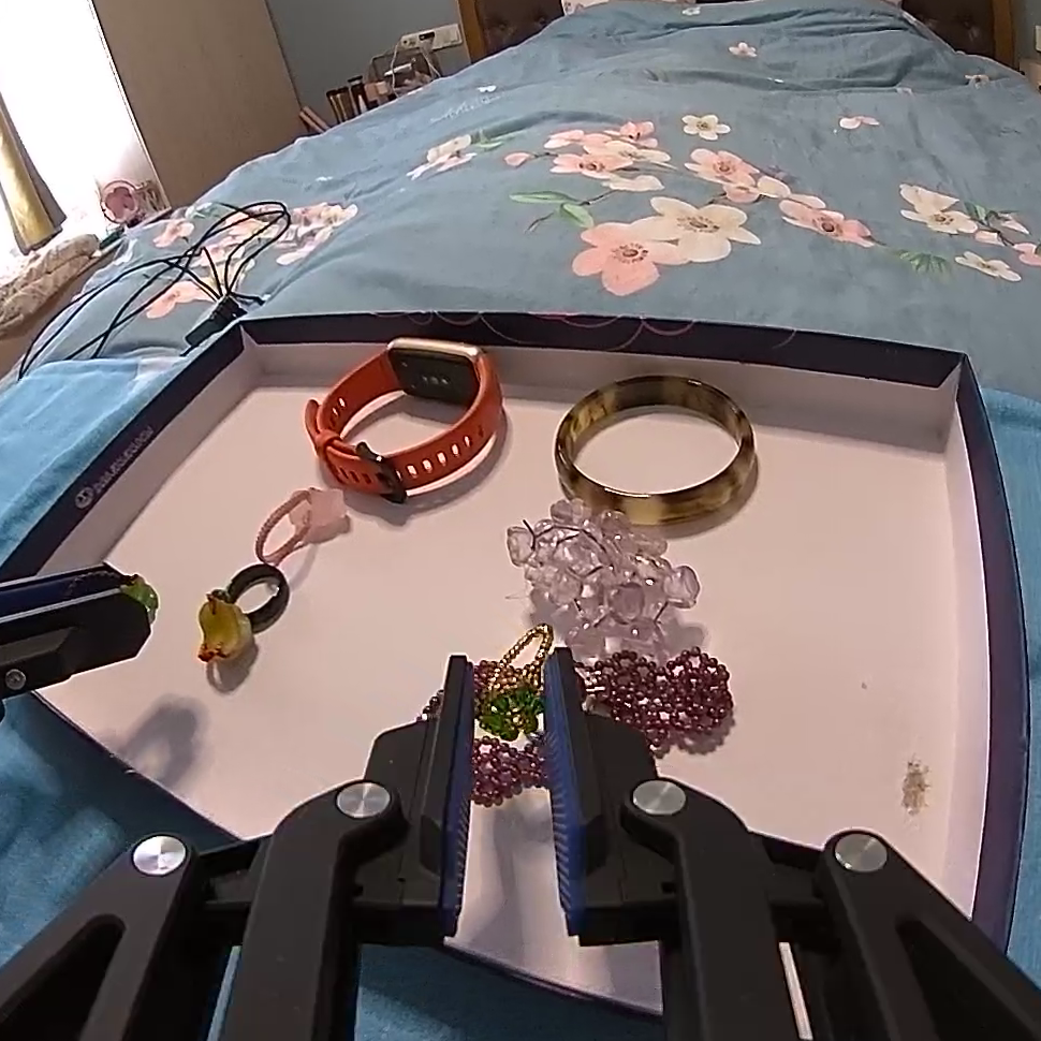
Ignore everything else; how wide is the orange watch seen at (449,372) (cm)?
6.6 cm
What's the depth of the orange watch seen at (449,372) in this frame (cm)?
23.0 cm
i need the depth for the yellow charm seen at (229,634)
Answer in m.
0.175 m
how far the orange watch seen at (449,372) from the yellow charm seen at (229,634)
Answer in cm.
11.7 cm
